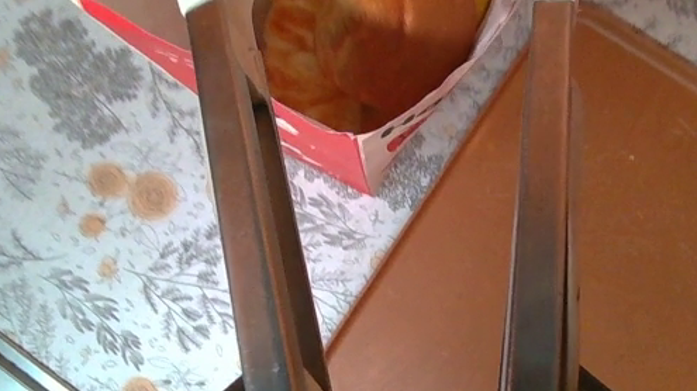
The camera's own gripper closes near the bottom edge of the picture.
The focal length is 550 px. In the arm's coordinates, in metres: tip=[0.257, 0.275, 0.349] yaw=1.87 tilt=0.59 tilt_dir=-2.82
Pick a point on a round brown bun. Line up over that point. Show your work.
Round brown bun: at (393, 14)
Where the gripper would land: (416, 296)
Error right in the picture ≈ -0.008 m
Error up in the picture ≈ 0.143 m
Picture right, in the arm's axes = (cos(yaw), sin(yaw)) = (cos(1.87), sin(1.87)) = (-0.295, 0.956)
Picture up, in the arm's axes = (-sin(yaw), cos(yaw)) = (-0.956, -0.295)
Move = error right · picture right + error up · picture up = -0.008 · (-0.295, 0.956) + 0.143 · (-0.956, -0.295) = (-0.134, -0.050) m
Goal = tip + move = (0.257, 0.275) + (-0.134, -0.050) = (0.123, 0.225) m
Distance to move = √((-0.134)² + (-0.050)²) = 0.143 m
Lined up before the move (within 0.02 m)? 0.143 ≥ 0.02, so no
